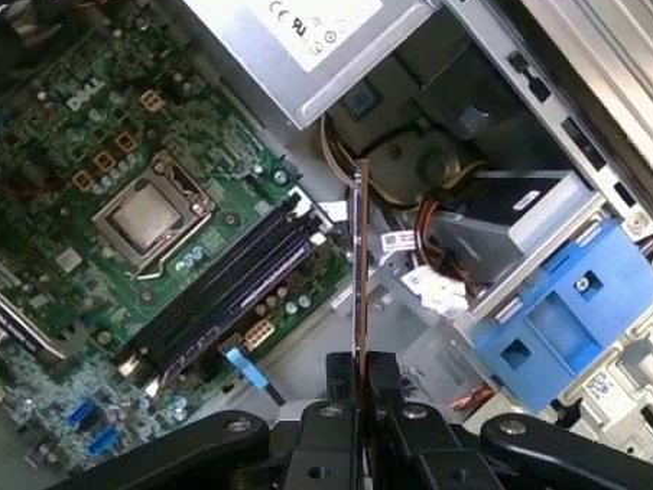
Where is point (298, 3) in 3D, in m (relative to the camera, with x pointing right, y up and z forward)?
(-0.012, 0.099, 0.229)

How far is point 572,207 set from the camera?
0.828ft

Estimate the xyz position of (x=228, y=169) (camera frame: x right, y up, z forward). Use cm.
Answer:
(-6.4, 5.0, 37.4)

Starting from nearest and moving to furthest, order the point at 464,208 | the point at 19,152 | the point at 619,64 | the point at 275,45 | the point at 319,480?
1. the point at 319,480
2. the point at 275,45
3. the point at 464,208
4. the point at 19,152
5. the point at 619,64

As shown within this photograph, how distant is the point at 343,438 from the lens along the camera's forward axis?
10.9 centimetres

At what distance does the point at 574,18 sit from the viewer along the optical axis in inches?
15.89

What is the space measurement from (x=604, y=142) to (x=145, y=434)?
1.086ft

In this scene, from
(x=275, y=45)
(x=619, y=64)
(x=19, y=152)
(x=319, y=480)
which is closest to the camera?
(x=319, y=480)

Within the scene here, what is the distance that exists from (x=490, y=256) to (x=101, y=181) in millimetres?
240

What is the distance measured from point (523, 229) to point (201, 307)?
8.47 inches

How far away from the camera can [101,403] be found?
1.258ft

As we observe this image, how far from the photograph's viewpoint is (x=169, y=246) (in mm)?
372

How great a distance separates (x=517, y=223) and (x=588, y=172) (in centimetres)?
3.6

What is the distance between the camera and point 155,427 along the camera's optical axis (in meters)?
0.390

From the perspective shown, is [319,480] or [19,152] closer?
[319,480]

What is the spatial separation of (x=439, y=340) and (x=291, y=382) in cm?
11.7

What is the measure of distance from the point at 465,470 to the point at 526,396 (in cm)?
16.8

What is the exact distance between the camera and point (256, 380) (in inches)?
14.86

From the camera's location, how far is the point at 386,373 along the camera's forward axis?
153 millimetres

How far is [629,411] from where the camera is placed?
0.268m

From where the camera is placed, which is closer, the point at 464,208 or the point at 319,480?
the point at 319,480

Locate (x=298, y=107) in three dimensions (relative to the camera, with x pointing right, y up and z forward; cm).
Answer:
(-1.2, 5.7, 23.4)

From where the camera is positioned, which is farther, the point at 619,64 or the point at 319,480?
the point at 619,64
